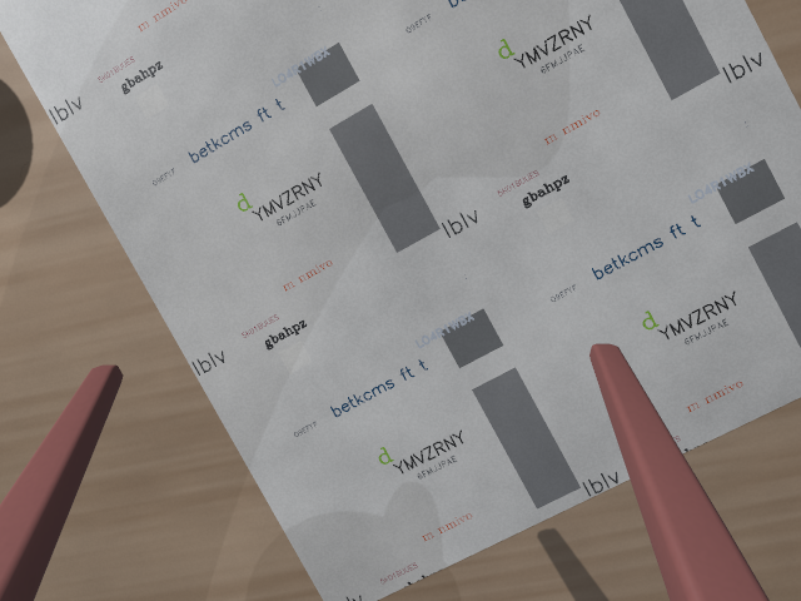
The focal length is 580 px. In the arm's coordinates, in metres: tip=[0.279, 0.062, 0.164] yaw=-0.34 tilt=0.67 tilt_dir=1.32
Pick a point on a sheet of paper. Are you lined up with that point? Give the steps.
Sheet of paper: pixel (439, 241)
Where the gripper would land if lowered straight down: (397, 309)
Error right in the picture ≈ 0.014 m
Error up in the picture ≈ 0.022 m
Picture right, in the arm's axes = (cos(yaw), sin(yaw)) = (cos(-0.34), sin(-0.34)) = (0.943, -0.333)
Picture up, in the arm's axes = (-sin(yaw), cos(yaw)) = (0.333, 0.943)
Move = error right · picture right + error up · picture up = 0.014 · (0.943, -0.333) + 0.022 · (0.333, 0.943) = (0.021, 0.016) m
New position = tip + move = (0.279, 0.062) + (0.021, 0.016) = (0.300, 0.078) m
Distance to move = √(0.021² + 0.016²) = 0.026 m
Lined up (within 0.02 m)? 0.026 ≥ 0.02, so no
